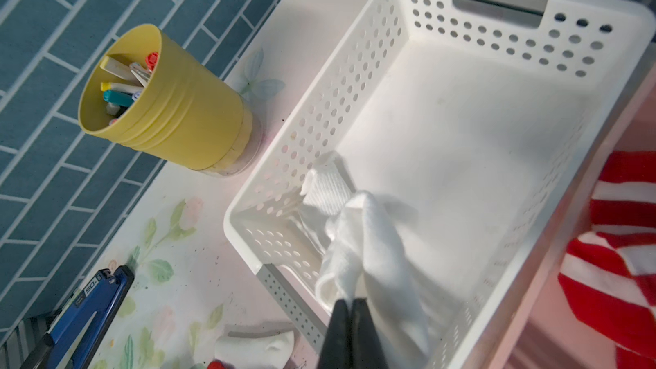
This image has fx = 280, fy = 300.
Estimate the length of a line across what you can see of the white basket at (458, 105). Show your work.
Actual size: about 20.9 cm
Edges: (323, 66), (550, 214)
Size in pixels = sqrt((550 - 323)^2 + (214 - 66)^2) = 271 px
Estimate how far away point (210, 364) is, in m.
0.298
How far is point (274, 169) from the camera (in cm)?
27.0
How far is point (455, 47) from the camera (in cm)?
31.5
